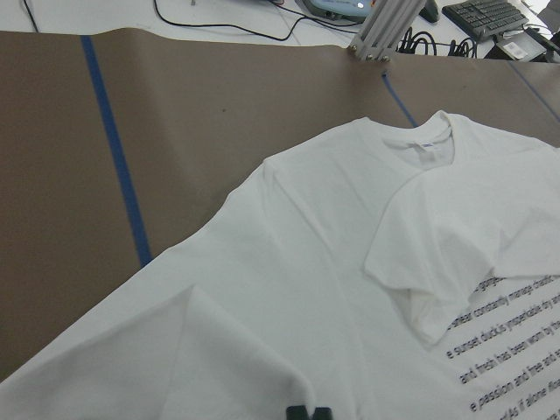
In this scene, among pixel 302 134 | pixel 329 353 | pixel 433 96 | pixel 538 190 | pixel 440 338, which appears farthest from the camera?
pixel 433 96

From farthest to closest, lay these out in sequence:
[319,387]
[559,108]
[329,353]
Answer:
[559,108] > [329,353] > [319,387]

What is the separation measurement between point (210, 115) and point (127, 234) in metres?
0.169

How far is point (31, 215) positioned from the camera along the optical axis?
306 mm

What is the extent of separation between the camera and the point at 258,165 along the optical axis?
16.53 inches

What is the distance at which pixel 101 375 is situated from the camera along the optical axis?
263 millimetres

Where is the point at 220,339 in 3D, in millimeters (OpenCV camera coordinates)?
(-43, 90, 290)

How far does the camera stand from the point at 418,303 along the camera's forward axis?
0.385 meters

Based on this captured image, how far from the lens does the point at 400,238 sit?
428 mm

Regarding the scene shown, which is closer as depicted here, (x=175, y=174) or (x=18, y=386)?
(x=18, y=386)

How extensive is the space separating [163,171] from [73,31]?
36.7cm

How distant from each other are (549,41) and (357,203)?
1.135m

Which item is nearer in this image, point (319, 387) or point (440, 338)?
point (319, 387)

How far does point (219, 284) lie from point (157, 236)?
64 mm

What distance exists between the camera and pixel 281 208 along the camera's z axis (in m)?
0.392

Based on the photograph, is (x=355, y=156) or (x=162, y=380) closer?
(x=162, y=380)

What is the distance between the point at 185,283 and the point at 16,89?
0.237 m

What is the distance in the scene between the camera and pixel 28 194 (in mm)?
314

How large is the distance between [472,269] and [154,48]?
1.399 feet

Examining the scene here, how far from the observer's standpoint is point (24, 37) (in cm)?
40.1

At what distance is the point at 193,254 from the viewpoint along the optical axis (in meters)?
0.335

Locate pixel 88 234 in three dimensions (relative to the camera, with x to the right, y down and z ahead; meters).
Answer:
(-0.148, 0.017, 0.314)

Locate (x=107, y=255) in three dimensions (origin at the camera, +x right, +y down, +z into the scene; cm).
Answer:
(-13.2, 3.3, 31.0)
